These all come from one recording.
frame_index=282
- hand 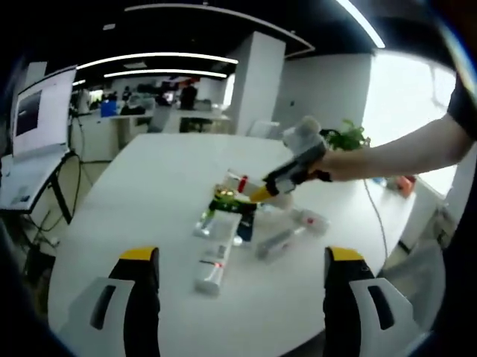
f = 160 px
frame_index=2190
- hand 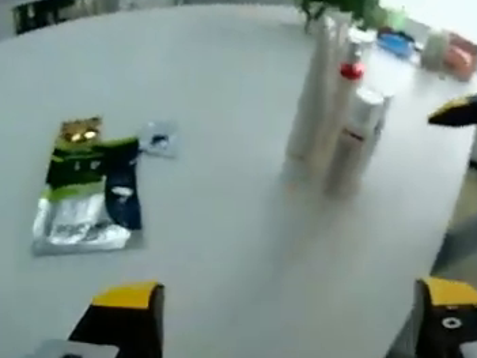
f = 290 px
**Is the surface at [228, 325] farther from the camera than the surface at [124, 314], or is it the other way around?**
surface at [228, 325]

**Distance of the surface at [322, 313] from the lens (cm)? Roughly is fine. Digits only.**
21

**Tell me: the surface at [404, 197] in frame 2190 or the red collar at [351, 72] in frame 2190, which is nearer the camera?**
red collar at [351, 72] in frame 2190

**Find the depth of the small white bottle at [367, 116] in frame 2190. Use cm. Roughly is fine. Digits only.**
25

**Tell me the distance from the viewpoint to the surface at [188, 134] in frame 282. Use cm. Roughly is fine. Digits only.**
105

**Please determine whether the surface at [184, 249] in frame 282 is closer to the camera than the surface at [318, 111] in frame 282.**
Yes

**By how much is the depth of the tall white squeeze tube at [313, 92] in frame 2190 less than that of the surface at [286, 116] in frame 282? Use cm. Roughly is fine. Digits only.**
318

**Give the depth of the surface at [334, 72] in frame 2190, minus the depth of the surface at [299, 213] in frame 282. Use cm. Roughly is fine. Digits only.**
-13

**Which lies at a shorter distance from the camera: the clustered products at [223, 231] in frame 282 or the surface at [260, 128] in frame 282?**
clustered products at [223, 231] in frame 282

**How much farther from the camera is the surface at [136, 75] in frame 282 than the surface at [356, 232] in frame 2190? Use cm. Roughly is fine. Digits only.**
321

